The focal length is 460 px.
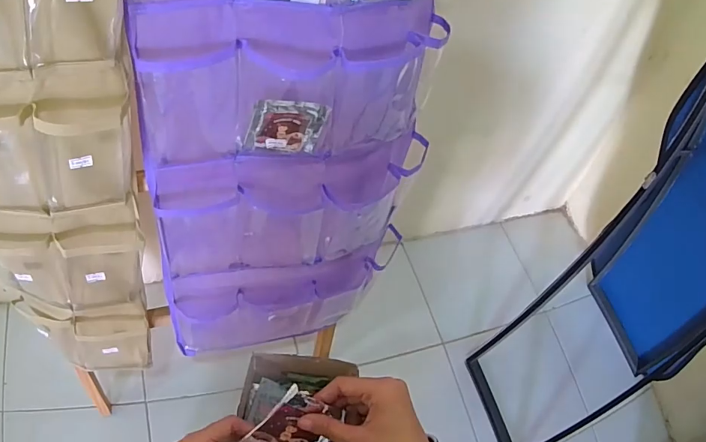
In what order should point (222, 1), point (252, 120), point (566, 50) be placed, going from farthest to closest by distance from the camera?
1. point (566, 50)
2. point (252, 120)
3. point (222, 1)

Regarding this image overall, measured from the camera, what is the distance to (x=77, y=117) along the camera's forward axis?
1.129 feet

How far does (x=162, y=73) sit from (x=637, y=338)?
1.428 m

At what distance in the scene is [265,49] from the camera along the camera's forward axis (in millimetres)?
403

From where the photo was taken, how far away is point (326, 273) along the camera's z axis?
646 millimetres

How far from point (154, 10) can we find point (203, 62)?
66 mm

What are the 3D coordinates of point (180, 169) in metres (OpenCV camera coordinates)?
(-0.181, -0.055, 0.464)

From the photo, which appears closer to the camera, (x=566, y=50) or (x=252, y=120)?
(x=252, y=120)

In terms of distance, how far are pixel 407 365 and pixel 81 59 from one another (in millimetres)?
790

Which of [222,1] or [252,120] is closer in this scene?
[222,1]

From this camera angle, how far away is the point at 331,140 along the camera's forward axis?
478mm

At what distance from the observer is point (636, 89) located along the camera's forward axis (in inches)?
36.76

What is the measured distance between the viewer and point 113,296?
501mm

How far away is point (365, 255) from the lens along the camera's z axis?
2.229 feet

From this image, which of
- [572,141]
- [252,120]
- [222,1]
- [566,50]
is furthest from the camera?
[572,141]

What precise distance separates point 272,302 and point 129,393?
1.240 feet

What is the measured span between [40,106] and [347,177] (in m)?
0.350

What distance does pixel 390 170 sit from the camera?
58.2cm

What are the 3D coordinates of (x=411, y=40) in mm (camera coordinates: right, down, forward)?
(68, -186, 457)

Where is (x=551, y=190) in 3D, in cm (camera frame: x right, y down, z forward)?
(54.1, -7.8, 115.9)

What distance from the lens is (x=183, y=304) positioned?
0.576 m

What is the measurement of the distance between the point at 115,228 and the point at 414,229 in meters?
0.715
